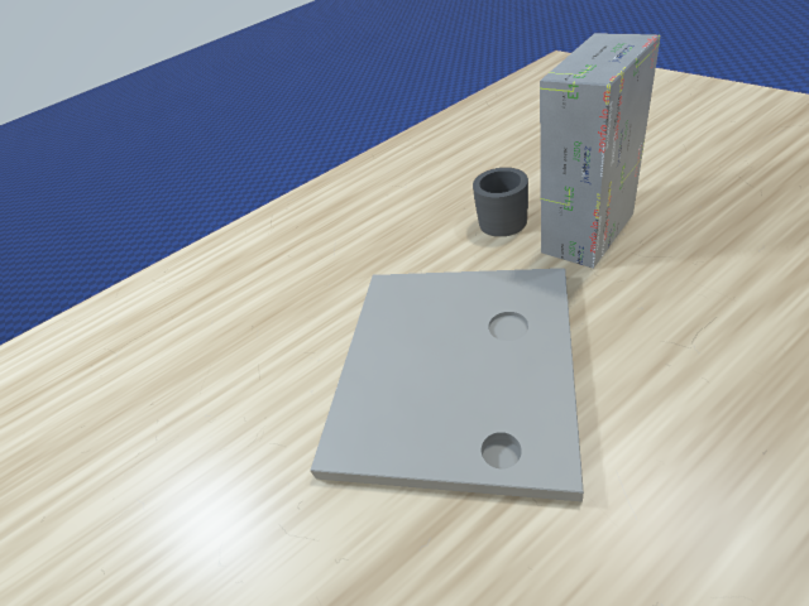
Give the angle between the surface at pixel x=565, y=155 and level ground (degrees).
roughly 90°
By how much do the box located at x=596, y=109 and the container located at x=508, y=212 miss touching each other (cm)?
roughly 2.4 cm
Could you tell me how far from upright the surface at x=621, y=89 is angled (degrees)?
roughly 0°
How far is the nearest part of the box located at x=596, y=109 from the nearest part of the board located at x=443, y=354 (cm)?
roughly 1.6 cm
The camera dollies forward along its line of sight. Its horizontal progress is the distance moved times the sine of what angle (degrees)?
roughly 47°
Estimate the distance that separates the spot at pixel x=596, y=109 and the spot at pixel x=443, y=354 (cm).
roughly 15.3 cm
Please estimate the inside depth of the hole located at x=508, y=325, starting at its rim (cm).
roughly 0.3 cm
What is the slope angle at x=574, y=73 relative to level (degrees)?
roughly 0°
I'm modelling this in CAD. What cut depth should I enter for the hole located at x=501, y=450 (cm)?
roughly 0.8 cm
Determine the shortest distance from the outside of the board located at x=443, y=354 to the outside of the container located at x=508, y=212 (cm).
roughly 4.7 cm
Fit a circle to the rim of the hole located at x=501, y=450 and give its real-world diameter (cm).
roughly 1.9 cm
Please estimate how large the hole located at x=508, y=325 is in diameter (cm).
roughly 2.3 cm
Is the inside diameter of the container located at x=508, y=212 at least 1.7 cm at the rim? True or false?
true
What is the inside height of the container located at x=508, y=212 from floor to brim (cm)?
roughly 3.1 cm
